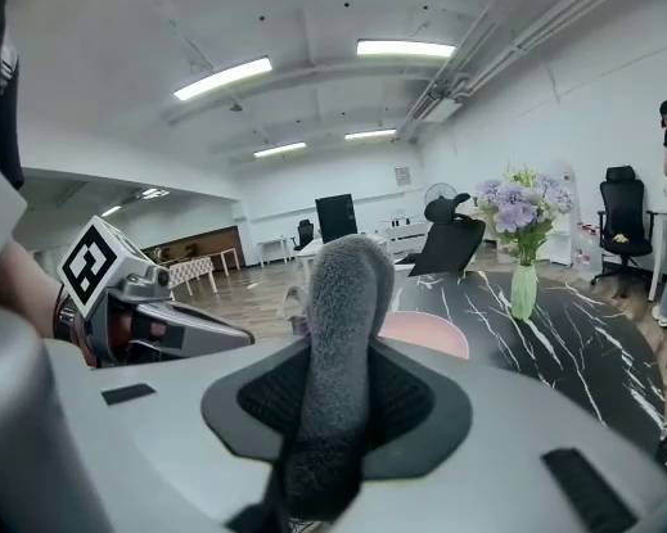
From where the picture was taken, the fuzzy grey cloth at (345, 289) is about 0.10 m away.
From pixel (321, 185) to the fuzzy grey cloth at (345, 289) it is 5.65 m.
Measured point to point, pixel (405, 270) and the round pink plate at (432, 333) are 1.51 m apart.
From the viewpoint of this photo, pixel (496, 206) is 0.27 m away.
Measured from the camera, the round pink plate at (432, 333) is 0.37 m away.
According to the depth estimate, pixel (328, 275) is 0.10 m from the camera.
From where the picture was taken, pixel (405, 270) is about 1.80 m away.
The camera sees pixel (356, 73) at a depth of 2.27 m.
